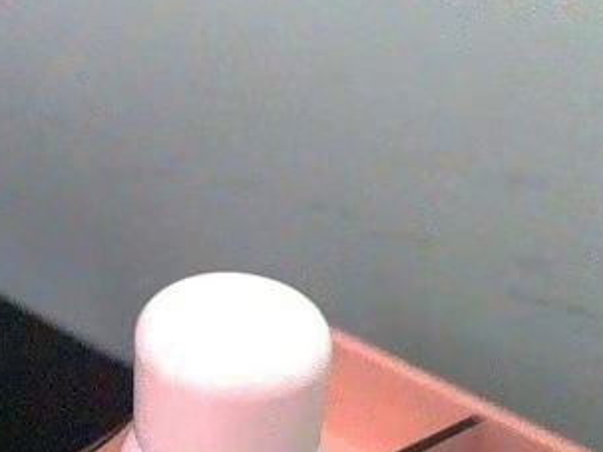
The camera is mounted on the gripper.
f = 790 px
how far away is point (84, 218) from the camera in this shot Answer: 651 millimetres
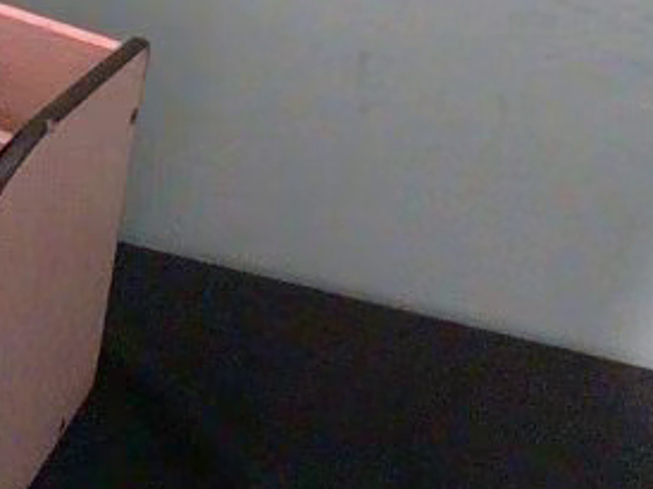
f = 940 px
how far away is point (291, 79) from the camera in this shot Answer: 400 millimetres
